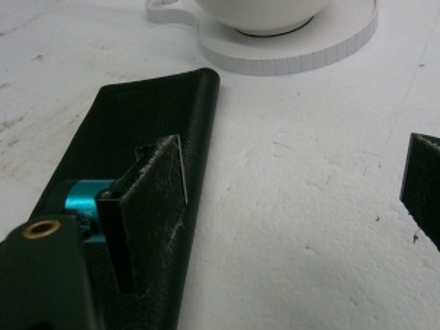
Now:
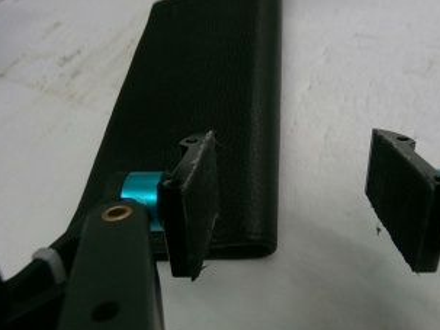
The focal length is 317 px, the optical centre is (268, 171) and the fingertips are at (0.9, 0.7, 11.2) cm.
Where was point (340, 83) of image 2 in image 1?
[254, 187]
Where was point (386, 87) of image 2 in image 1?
[291, 197]
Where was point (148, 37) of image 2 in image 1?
[92, 118]
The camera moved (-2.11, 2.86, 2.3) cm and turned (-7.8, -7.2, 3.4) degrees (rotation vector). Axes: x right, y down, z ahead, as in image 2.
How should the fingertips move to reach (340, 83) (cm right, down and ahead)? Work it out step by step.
In image 1: (254, 187)
Lens distortion: small
Corrected for the turn = (254, 187) rotated by (7.8, 7.2, -3.4) degrees = (294, 143)
Shift in y = 143 - 83 = 60 px
Pixels from centre = 143 - 171 = -28 px
Depth = (focal length · move down - pixels from centre · move ahead) / shift = (317 · 2.86 - (-28) · 2.3) / 60 = (906.62 - (-64.4)) / 60 = 971.02 / 60 = 16.2 cm
Right of the camera = (x - centre x) · depth / focal length = (340 - 268) · 16.2 / 317 = 3.7 cm
Down from the camera = (y - centre y) · depth / focal length = (83 - 171) · 16.2 / 317 = -4.5 cm
From the fingertips = (right, down, depth) - fingertips = (3.7, -4.5, 16.2) - (0.9, 0.7, 11.2) = (2.8, -5.2, 5.0) cm
Is that point where the fingertips would close? no
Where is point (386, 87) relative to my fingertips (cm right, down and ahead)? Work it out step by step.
In image 1: (291, 197)
Lens distortion: small
Corrected for the turn = (291, 197) rotated by (7.8, 7.2, -3.4) degrees = (332, 151)
Shift in y = 151 - 87 = 64 px
Pixels from centre = 151 - 171 = -20 px
Depth = (focal length · move down - pixels from centre · move ahead) / shift = (317 · 2.86 - (-20) · 2.3) / 64 = (906.62 - (-46)) / 64 = 952.62 / 64 = 14.9 cm
Right of the camera = (x - centre x) · depth / focal length = (386 - 268) · 14.9 / 317 = 5.5 cm
Down from the camera = (y - centre y) · depth / focal length = (87 - 171) · 14.9 / 317 = -3.9 cm
From the fingertips = (right, down, depth) - fingertips = (5.5, -3.9, 14.9) - (0.9, 0.7, 11.2) = (4.6, -4.6, 3.7) cm
Is that point where the fingertips would close? no
